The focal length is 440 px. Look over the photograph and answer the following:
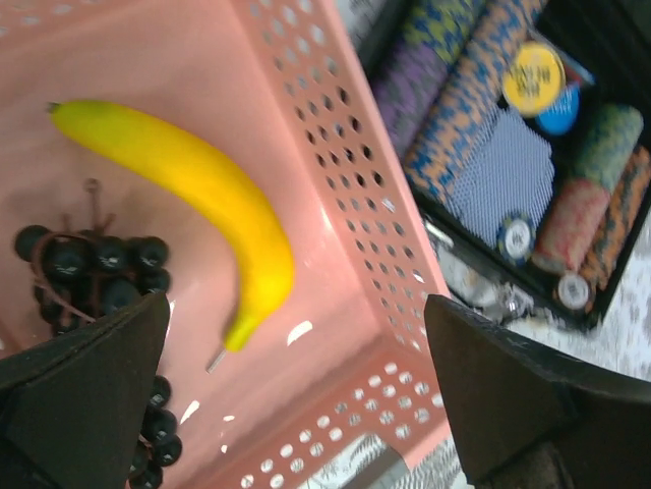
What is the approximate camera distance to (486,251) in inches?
12.26

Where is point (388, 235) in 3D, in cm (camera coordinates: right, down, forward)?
(3.5, -0.5, 24.8)

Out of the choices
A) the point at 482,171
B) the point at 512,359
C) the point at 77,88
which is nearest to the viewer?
the point at 512,359

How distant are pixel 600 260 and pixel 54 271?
390 mm

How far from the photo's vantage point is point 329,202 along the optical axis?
28.4 cm

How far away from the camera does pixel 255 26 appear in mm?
240

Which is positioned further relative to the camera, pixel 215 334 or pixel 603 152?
pixel 603 152

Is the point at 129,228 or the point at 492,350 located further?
the point at 129,228

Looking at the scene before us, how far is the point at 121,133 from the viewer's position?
20.5 cm

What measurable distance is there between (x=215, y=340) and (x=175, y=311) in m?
0.031

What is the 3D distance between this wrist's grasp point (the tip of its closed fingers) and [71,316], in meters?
0.120

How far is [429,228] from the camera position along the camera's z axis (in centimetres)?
28.7

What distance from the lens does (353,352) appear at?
1.023 ft

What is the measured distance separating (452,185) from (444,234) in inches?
1.27

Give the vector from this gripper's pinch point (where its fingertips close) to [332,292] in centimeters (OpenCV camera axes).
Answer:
(1.5, 1.3, 15.1)

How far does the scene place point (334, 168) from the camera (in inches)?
10.07

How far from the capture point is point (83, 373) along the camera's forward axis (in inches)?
3.51

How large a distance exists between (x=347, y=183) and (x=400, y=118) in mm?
49

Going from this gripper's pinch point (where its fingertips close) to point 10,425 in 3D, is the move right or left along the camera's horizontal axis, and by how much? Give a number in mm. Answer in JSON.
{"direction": "left", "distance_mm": 40}

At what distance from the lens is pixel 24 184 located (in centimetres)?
21.2

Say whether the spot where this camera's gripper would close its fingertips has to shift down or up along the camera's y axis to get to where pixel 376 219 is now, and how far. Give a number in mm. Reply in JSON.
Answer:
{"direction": "up", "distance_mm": 34}

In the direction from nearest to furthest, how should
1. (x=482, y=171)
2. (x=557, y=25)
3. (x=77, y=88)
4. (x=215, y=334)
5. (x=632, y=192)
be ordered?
1. (x=77, y=88)
2. (x=215, y=334)
3. (x=482, y=171)
4. (x=557, y=25)
5. (x=632, y=192)

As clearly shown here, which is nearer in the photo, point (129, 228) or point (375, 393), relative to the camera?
point (129, 228)

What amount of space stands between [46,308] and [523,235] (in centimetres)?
31.8

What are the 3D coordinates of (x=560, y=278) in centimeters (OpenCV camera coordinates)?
(19.8, 2.9, 37.8)

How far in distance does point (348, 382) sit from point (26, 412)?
0.812ft

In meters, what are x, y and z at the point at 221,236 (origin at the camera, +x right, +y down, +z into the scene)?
(-0.063, -0.005, 0.260)
